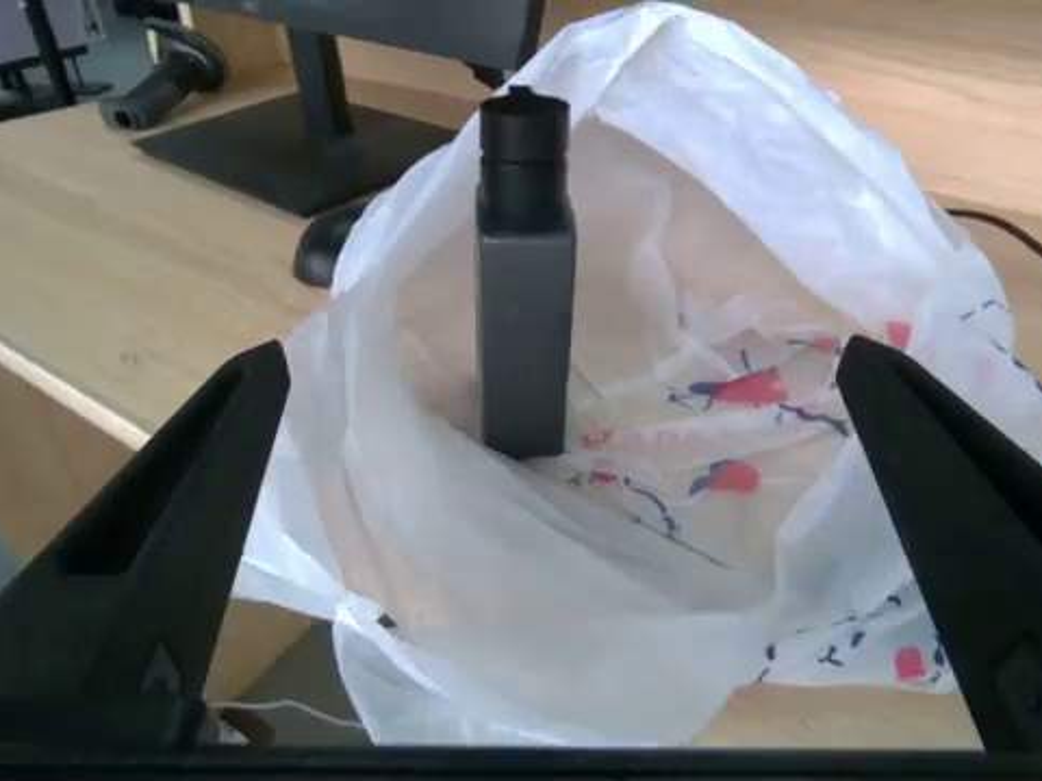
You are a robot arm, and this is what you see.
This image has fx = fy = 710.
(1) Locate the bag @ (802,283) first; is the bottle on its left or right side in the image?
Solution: left
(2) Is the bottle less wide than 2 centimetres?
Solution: no
